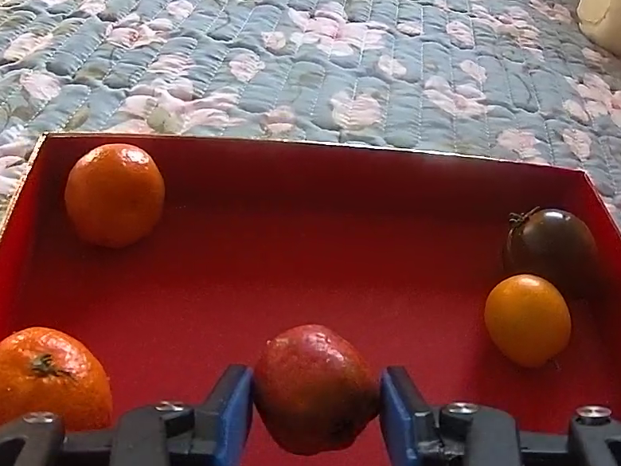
Input: Would moving the gripper rightward in the image take it from the small yellow-orange fruit at (526, 319) toward the reddish fruit at (315, 389)?
Output: no
Input: If the reddish fruit at (315, 389) and the dark tomato at (548, 240) traded places, would the reddish fruit at (315, 389) then be on the left or right of the dark tomato at (548, 240) in the photo?
Output: right
Input: Would rotating the camera to the left push the dark tomato at (548, 240) further from the centre of view?
Output: yes
Input: If this photo were rotated a quarter turn anticlockwise, which part would the small yellow-orange fruit at (526, 319) end up in, top or bottom?
Output: top
